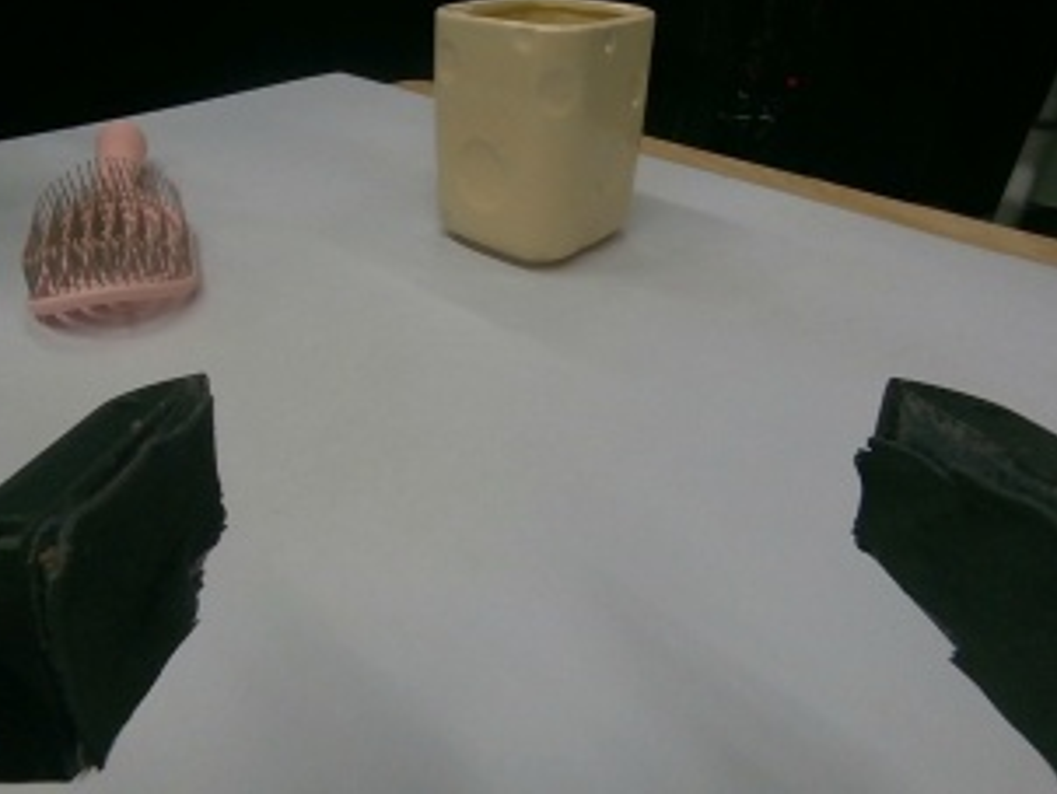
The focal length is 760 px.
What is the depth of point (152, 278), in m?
0.33
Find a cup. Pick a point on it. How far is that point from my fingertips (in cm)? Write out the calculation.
Where the fingertips would meet: pixel (520, 417), depth ≈ 11.2 cm
Cup: pixel (540, 54), depth ≈ 31.0 cm
Forward = object depth - fingertip depth = 31.0 - 11.2 = 19.8 cm
Right of the fingertips ≈ 2.4 cm
Down from the fingertips ≈ -13.7 cm
Distance = √(forward² + right² + down²) = √(19.8² + 2.4² + (-13.7)²) = 24.2 cm
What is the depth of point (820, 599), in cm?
20.4
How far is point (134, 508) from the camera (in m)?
0.07
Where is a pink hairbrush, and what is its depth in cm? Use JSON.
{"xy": [110, 246], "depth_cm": 34.0}
